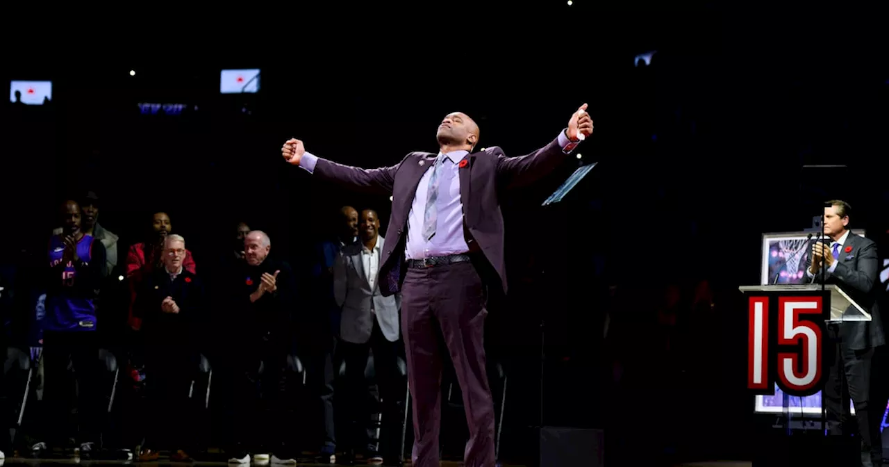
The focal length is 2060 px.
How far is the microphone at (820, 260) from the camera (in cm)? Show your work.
Edges: (824, 234), (815, 282)
Physical size parallel to the image plane ≈ 28.7 cm
Apparent size = √((824 − 815)² + (282 − 234)²) = 49 px
Depth = focal length × physical size / apparent size = 2060 × 28.7 / 49 = 1206.6 cm
